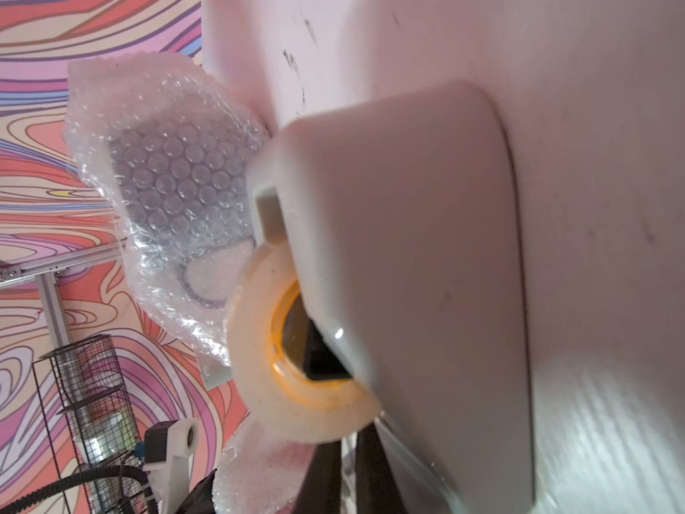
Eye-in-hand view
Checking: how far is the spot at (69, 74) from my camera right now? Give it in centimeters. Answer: 17.5 centimetres
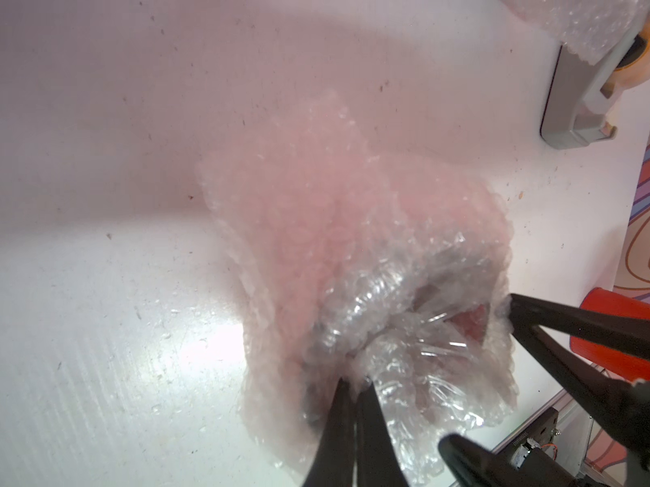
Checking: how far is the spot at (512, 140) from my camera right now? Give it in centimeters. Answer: 22.4 centimetres
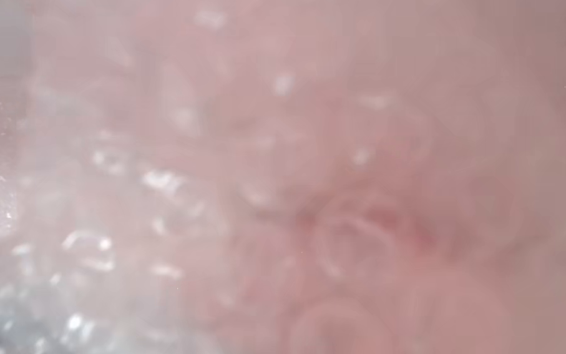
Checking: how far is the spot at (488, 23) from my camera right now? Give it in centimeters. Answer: 11.8 centimetres
